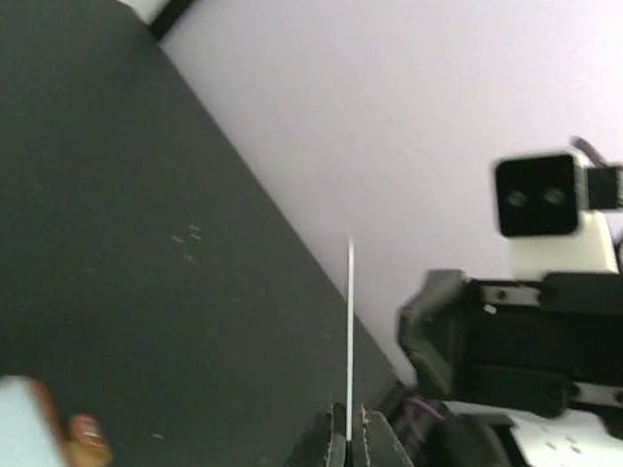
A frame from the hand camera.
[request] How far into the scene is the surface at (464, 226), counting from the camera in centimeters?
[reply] 71.4cm
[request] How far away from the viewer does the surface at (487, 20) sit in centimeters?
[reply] 68.4cm
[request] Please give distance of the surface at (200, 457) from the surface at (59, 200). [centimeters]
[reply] 23.7cm
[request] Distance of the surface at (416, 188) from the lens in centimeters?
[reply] 74.0cm
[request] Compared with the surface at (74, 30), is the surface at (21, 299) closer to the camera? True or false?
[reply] true
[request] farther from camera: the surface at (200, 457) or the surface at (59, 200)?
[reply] the surface at (59, 200)
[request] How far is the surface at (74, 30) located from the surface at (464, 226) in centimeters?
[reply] 55.8cm
